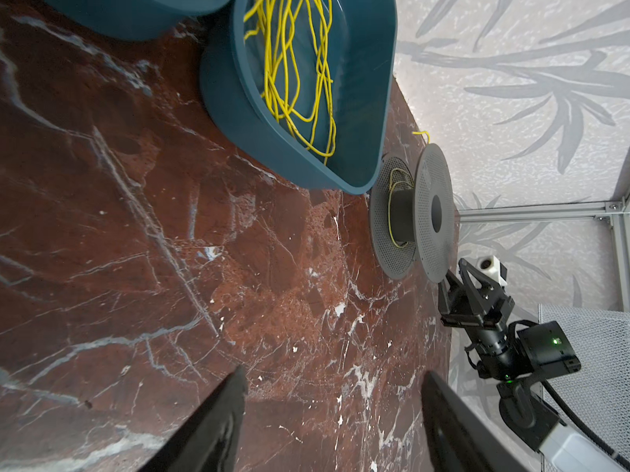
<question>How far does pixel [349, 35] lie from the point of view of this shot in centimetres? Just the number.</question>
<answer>31.6</answer>
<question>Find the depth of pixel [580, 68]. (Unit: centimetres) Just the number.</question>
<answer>38.9</answer>
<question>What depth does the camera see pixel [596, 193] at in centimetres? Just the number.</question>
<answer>62.4</answer>
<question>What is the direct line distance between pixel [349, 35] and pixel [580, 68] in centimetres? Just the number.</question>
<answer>38.5</answer>
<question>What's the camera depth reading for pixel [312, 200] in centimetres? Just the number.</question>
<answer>28.2</answer>
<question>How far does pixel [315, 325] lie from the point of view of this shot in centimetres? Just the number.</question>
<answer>28.2</answer>
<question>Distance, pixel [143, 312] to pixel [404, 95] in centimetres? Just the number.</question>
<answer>53.9</answer>
